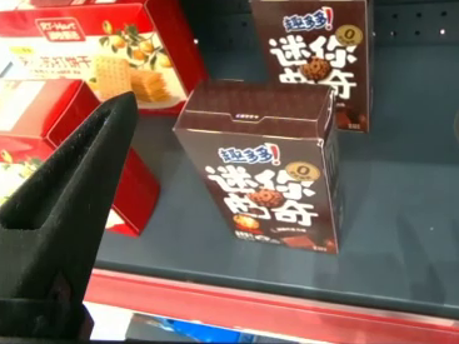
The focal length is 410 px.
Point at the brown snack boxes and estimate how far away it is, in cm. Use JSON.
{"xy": [270, 174], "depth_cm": 25.3}
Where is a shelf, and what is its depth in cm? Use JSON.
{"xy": [413, 154], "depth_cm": 37.9}
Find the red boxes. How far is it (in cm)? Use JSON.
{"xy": [101, 29], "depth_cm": 37.2}
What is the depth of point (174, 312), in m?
0.356
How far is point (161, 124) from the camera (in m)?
0.462
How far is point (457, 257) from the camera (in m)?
0.313
